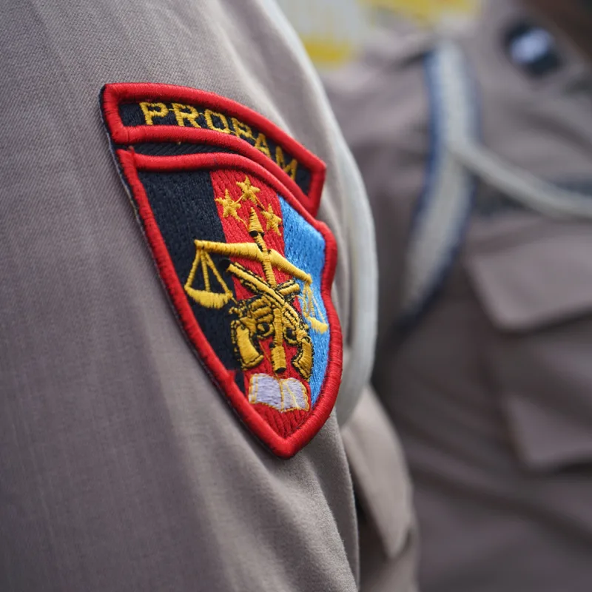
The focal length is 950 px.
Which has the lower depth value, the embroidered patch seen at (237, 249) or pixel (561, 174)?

the embroidered patch seen at (237, 249)

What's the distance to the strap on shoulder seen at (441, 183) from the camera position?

roughly 18.6 in

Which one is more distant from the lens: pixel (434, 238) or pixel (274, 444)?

pixel (434, 238)

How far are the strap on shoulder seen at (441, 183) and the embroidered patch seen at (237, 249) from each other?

roughly 10.0 in

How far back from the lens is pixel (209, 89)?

roughly 9.8 in

